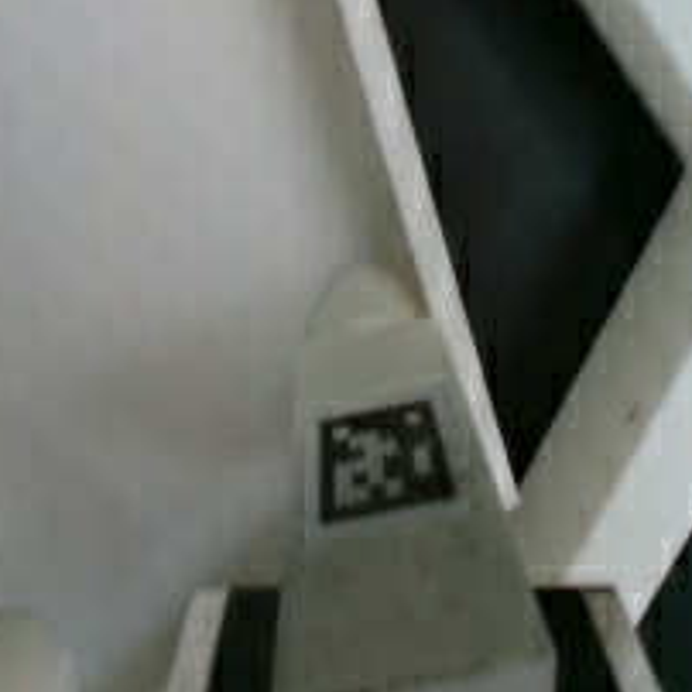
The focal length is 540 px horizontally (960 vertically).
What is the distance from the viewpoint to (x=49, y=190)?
115 mm

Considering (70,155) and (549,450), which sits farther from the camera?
(549,450)

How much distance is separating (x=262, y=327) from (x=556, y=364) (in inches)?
3.12

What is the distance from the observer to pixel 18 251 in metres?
0.118

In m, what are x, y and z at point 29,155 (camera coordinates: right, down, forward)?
(-0.065, -0.022, 0.114)

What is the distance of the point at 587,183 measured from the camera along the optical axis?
13.5 cm

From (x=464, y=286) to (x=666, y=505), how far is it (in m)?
0.056

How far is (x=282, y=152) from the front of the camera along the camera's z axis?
0.430 feet

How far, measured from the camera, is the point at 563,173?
0.440 ft

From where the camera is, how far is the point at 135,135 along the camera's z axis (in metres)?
0.113

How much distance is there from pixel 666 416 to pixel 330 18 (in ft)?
0.302

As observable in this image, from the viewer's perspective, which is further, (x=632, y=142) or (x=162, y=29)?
(x=632, y=142)

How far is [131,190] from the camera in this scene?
11.5 centimetres

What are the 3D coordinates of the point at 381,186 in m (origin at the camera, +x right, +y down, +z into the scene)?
(0.009, -0.022, 0.132)

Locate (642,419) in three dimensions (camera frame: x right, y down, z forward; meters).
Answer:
(0.069, 0.010, 0.124)

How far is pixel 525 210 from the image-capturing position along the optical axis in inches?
5.36

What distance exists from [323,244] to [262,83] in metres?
0.027

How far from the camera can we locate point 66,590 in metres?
0.135

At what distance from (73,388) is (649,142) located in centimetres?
14.1

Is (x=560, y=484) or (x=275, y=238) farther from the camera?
(x=560, y=484)

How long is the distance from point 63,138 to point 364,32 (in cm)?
6.3
